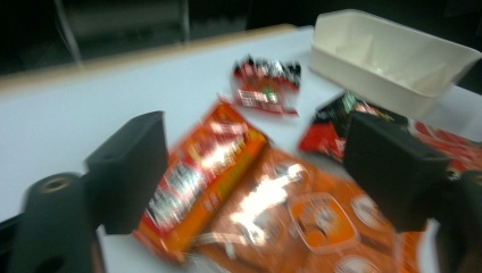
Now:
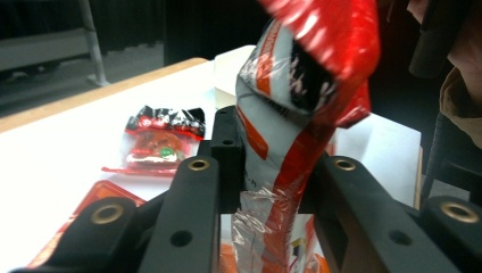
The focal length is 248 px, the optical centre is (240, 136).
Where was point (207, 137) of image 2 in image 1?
[300, 91]
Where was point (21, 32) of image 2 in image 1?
out of view
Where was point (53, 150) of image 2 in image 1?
[177, 79]
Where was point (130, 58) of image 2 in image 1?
[210, 28]
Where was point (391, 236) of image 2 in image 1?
on the gripper
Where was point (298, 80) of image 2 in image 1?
moved
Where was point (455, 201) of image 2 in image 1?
on the gripper
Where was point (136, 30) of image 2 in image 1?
[220, 1]
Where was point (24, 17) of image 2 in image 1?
out of view
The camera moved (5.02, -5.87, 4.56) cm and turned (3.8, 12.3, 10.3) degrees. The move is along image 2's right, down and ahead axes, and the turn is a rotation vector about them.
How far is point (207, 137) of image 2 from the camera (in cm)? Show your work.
Match in image 1: (300, 91)
Lens distortion: small
With the camera's turn undone = (300, 91) rotated by (-3.8, -12.3, -10.3) degrees = (238, 104)
Shift in y = 104 - 137 = -33 px
Pixels from centre = 104 - 136 = -32 px
Depth = (focal length * move down - pixels from centre * move ahead) / shift = (248 * (-5.87) - (-32) * 4.56) / (-33) = (-1455.76 - (-145.92)) / (-33) = -1309.84 / (-33) = 39.7 cm
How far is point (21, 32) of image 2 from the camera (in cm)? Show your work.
Match in image 1: out of view, so can't triangulate
Depth ~ 162.6 cm
